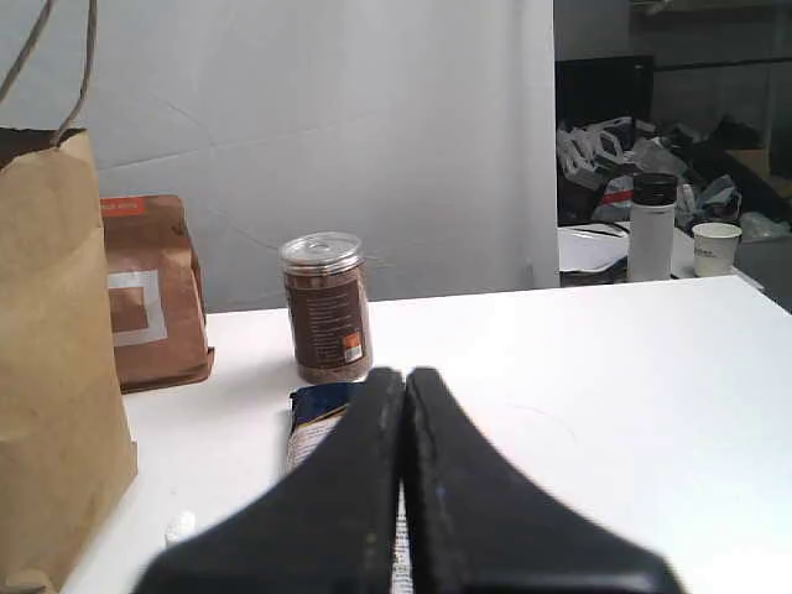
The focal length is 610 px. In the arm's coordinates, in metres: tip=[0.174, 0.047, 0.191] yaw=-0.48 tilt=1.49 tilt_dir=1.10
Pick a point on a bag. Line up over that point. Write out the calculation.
Bag: at (56, 359)
Spot straight below the gripper: below the image
Offset right in the image ≈ -0.184 m
Offset up in the image ≈ 0.180 m
Image right, in the arm's axes = (cos(yaw), sin(yaw)) = (cos(-0.48), sin(-0.48)) = (0.887, -0.462)
Image up, in the arm's axes = (-sin(yaw), cos(yaw)) = (0.462, 0.887)
Move = offset right * image right + offset up * image up = -0.184 * (0.887, -0.462) + 0.180 * (0.462, 0.887) = (-0.080, 0.245) m
New position = tip + move = (0.174, 0.047) + (-0.080, 0.245) = (0.094, 0.292) m
Distance to move = sqrt((-0.080)^2 + 0.245^2) = 0.258 m
Already lined up (within 0.02 m)? 0.258 >= 0.02, so no
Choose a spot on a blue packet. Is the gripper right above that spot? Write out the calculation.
Blue packet: at (316, 415)
Spot straight below the gripper: below the image
Offset right in the image ≈ -0.077 m
Offset up in the image ≈ 0.295 m
Image right, in the arm's axes = (cos(yaw), sin(yaw)) = (cos(-0.48), sin(-0.48)) = (0.887, -0.462)
Image up, in the arm's axes = (-sin(yaw), cos(yaw)) = (0.462, 0.887)
Move = offset right * image right + offset up * image up = -0.077 * (0.887, -0.462) + 0.295 * (0.462, 0.887) = (0.068, 0.297) m
New position = tip + move = (0.174, 0.047) + (0.068, 0.297) = (0.242, 0.344) m
Distance to move = sqrt(0.068^2 + 0.297^2) = 0.305 m
Lined up (within 0.02 m)? 0.305 >= 0.02, so no
